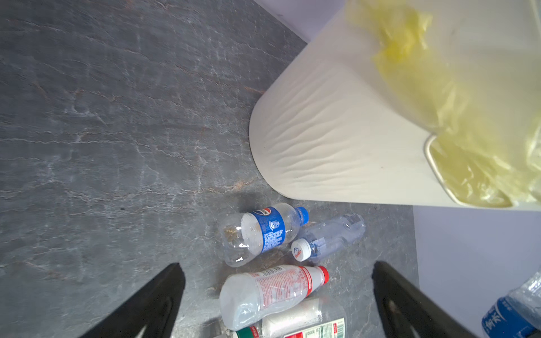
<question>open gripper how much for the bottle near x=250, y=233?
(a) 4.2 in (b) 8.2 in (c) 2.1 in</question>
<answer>c</answer>
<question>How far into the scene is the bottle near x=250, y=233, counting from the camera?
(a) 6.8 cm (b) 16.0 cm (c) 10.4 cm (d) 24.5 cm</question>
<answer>d</answer>
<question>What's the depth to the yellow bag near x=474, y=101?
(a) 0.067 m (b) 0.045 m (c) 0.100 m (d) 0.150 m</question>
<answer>c</answer>
